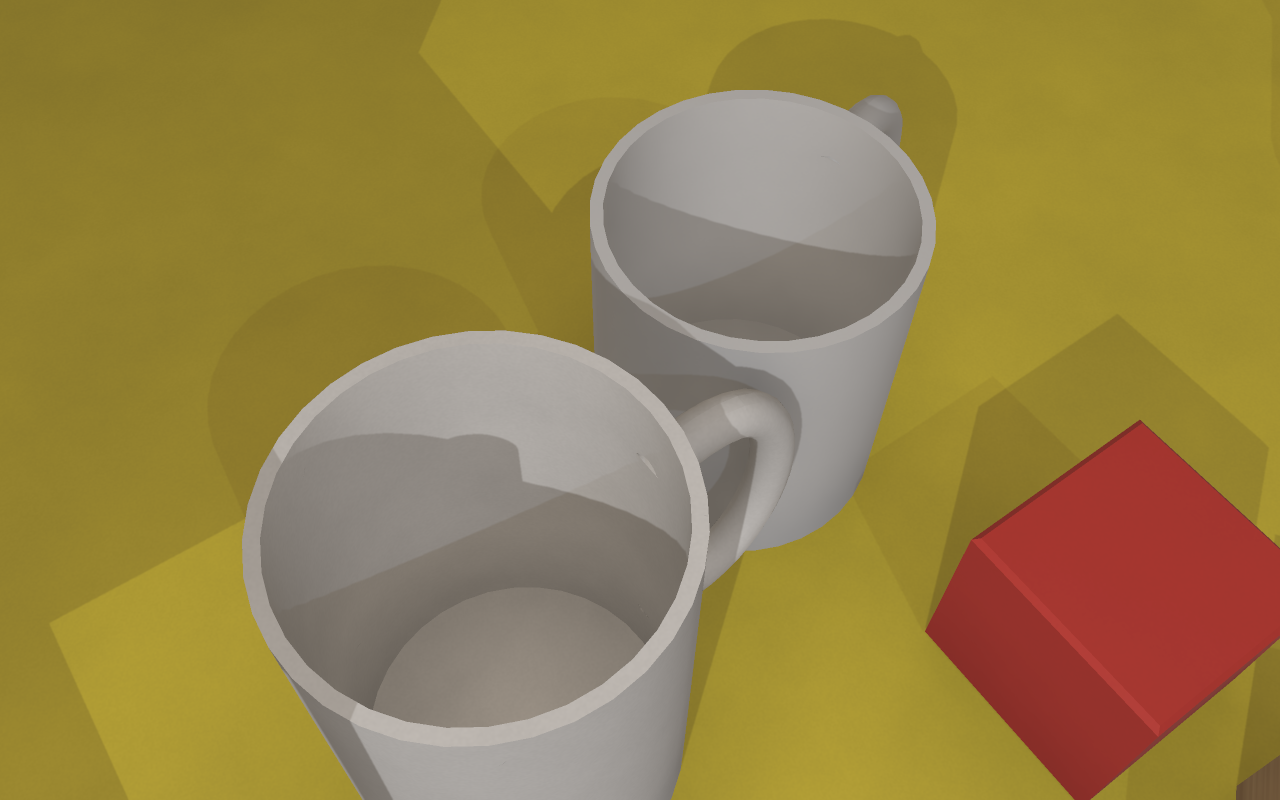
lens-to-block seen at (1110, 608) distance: 27 cm.
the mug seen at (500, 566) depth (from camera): 32 cm.
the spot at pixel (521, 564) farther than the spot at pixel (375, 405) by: 8 cm.
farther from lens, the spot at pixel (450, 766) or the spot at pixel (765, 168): The spot at pixel (765, 168).
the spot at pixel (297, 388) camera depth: 36 cm.
